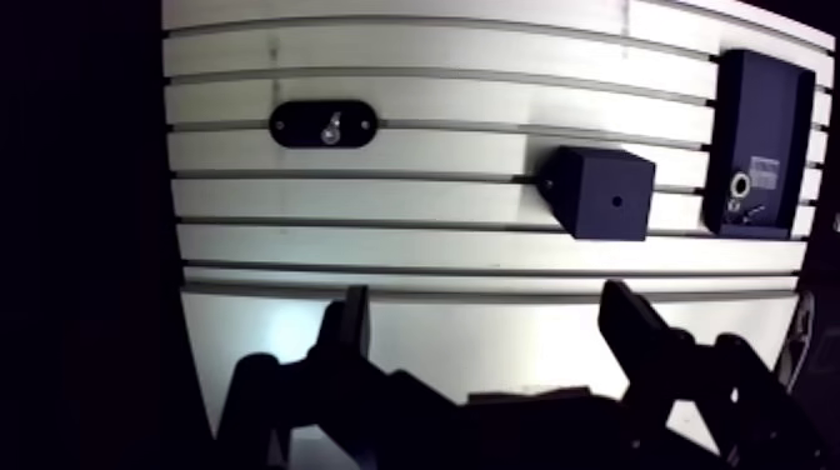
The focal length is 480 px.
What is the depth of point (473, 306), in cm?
50.0
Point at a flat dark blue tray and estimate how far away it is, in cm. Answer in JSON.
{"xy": [759, 124], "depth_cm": 42.6}
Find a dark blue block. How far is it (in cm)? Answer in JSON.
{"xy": [604, 194], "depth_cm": 39.5}
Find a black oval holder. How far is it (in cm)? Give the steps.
Position in the image: (321, 124)
Endpoints: (268, 124), (379, 124)
Size in the image = 379 − 268 = 111 px
Real size ≈ 10.7 cm
Depth = focal length × real size ÷ size in the image = 480 × 10.7 ÷ 111 = 46.3 cm
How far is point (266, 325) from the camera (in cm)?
50.9
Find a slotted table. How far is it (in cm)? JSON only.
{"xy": [413, 238], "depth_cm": 48.7}
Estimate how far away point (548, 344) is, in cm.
51.7
